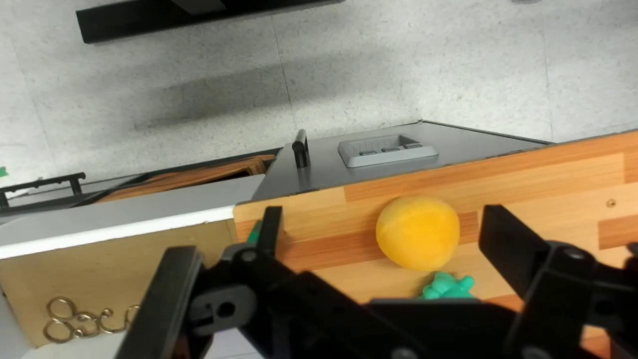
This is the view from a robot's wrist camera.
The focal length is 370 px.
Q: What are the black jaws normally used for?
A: Gripping and picking up objects
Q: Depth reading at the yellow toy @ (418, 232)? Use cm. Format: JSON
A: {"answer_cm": 30.4}
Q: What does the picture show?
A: A black gripper is over a striped wooden surface holding a rounded yellow object and a teal object, with a grey panel and a pale tiled floor beyond.
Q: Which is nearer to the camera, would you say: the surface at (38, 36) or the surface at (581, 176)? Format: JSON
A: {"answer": "surface at (581, 176)"}
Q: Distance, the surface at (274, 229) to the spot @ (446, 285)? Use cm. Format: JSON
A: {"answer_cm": 24.4}
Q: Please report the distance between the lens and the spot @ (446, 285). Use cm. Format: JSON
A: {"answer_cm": 32.5}
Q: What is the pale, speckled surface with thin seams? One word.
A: Floor
